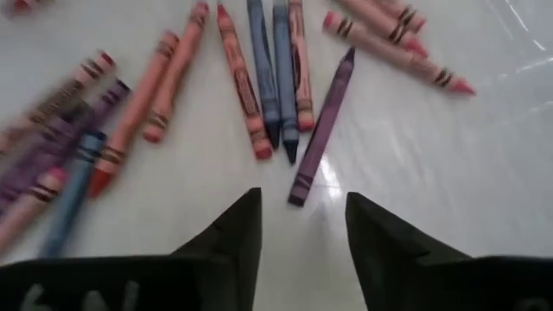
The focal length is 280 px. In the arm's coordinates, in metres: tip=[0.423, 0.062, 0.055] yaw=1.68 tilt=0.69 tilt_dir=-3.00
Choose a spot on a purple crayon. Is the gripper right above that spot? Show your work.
Purple crayon: at (321, 130)
Spot straight below the gripper: (300, 215)
Error right in the picture ≈ 0.012 m
Error up in the picture ≈ 0.044 m
Picture right, in the arm's axes = (cos(yaw), sin(yaw)) = (cos(1.68), sin(1.68)) = (-0.109, 0.994)
Picture up, in the arm's axes = (-sin(yaw), cos(yaw)) = (-0.994, -0.109)
Move = error right × picture right + error up × picture up = 0.012 × (-0.109, 0.994) + 0.044 × (-0.994, -0.109) = (-0.045, 0.007) m
New position = tip + move = (0.423, 0.062) + (-0.045, 0.007) = (0.378, 0.069) m
Distance to move = √((-0.045)² + 0.007²) = 0.046 m
Lined up (within 0.02 m)? 0.046 ≥ 0.02, so no
